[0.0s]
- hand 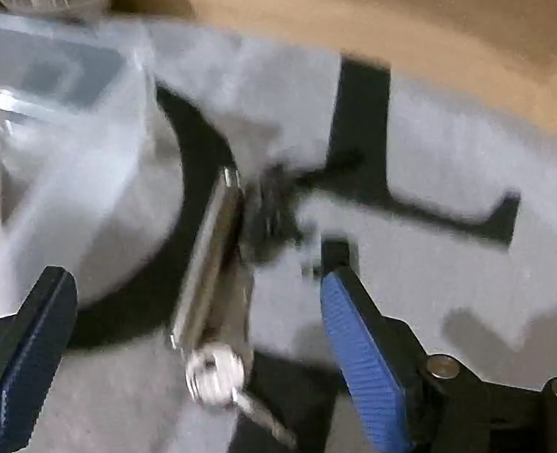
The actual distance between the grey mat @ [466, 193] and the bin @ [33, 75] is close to 28.9 centimeters.
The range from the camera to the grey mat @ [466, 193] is 29.2 centimeters.
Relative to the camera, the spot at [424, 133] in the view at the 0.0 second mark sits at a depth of 31.4 centimeters.
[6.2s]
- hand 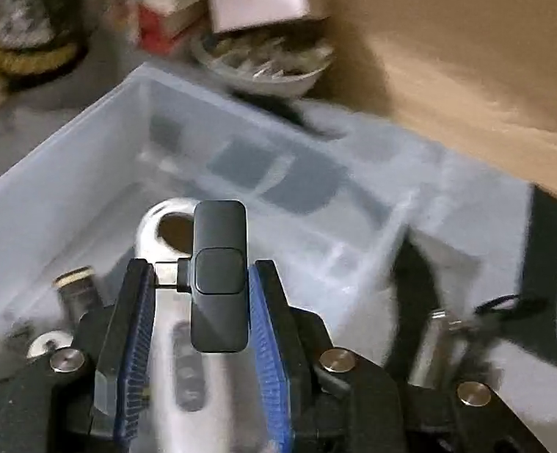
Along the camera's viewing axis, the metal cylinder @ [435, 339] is 23.4 centimeters out.
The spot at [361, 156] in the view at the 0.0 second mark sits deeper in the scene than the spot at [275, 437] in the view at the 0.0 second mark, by 10.9 centimeters.
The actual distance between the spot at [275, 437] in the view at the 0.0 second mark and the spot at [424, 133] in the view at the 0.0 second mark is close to 22.9 centimeters.
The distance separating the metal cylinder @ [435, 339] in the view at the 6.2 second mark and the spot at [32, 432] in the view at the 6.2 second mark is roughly 21.7 centimeters.
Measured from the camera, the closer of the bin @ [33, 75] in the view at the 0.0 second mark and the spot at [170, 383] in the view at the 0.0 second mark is the spot at [170, 383] in the view at the 0.0 second mark.
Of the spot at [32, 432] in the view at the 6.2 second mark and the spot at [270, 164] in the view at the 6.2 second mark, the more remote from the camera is the spot at [270, 164] in the view at the 6.2 second mark.
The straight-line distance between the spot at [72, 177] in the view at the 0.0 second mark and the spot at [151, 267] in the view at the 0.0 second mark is 6.6 centimeters.
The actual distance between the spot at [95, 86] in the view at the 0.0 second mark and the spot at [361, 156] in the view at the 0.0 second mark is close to 17.3 centimeters.
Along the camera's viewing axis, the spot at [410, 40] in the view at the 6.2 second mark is 34.1 centimeters out.
